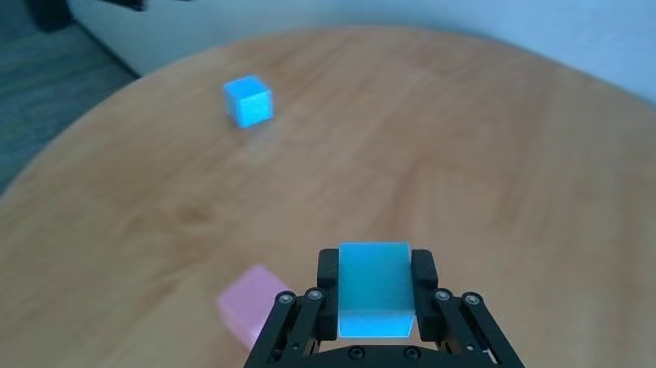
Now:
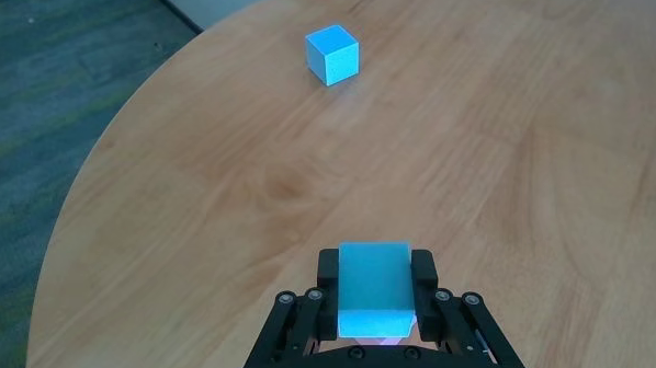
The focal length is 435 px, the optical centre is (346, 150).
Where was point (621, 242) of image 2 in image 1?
[480, 254]
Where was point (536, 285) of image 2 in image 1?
hidden
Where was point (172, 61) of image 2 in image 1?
[102, 106]
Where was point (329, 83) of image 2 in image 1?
[245, 125]
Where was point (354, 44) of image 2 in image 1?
[267, 91]
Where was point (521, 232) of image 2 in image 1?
hidden
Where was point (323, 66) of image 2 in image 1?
[238, 110]
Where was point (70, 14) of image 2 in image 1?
[17, 70]
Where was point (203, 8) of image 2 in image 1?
[155, 66]
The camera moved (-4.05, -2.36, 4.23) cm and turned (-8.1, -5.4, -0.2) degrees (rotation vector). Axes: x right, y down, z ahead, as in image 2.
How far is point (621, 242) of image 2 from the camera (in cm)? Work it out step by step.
Match in image 1: (480, 254)
Lens distortion: small
Without the rotation = (480, 254) rotated by (8.1, 5.4, 0.2) degrees = (522, 194)
Disparity in x = 522 − 621 = -99 px
Pixels from centre = 522 − 346 = 176 px
Depth = (focal length × move right − pixels from centre × move ahead) / disparity = (435 × (-4.05) − 176 × 4.23) / (-99) = (-1761.75 − 744.48) / (-99) = -2506.23 / (-99) = 25.3 cm
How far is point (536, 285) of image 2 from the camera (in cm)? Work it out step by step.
Match in image 1: hidden, so can't triangulate
Depth by eye ≈ 23.2 cm
